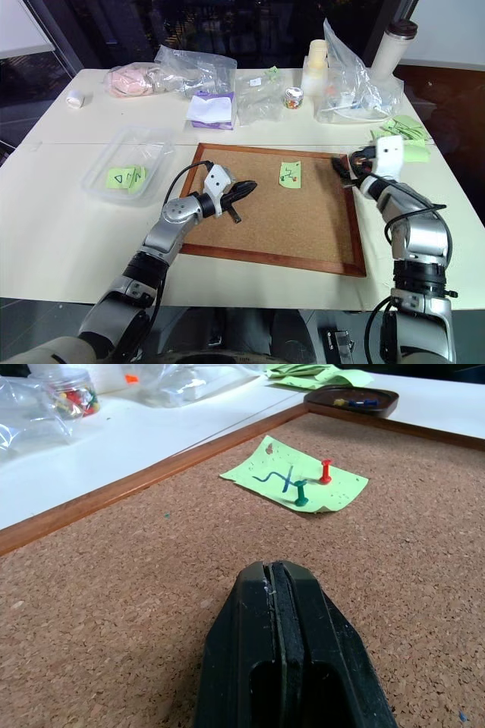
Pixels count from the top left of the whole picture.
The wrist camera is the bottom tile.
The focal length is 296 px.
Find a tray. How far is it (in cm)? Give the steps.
Pixel: (352, 398)
Edges: (316, 390), (397, 407)
Size in pixels = √((397 - 316)² + (407 - 390)²) = 83 px
True size ≈ 9.6 cm
Depth = focal length × true size / size in pixels = 296 × 9.6 / 83 = 34.2 cm
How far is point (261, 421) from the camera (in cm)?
26.0
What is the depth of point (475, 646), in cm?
9.8
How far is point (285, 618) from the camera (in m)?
0.067
